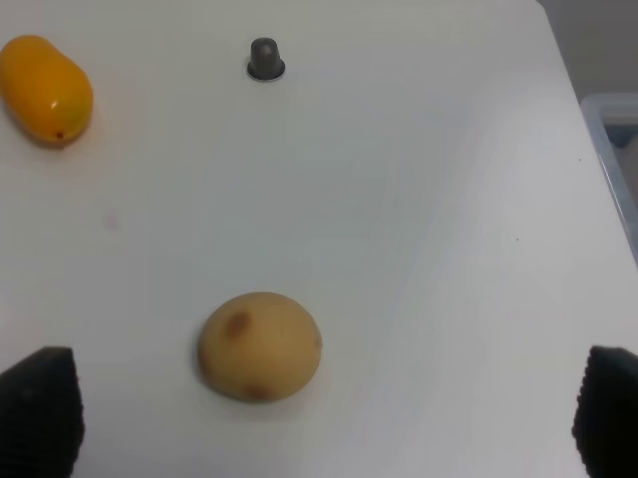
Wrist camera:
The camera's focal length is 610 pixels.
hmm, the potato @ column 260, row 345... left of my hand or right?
I'm going with left.
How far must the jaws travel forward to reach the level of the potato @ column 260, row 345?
That'd be 199 mm.
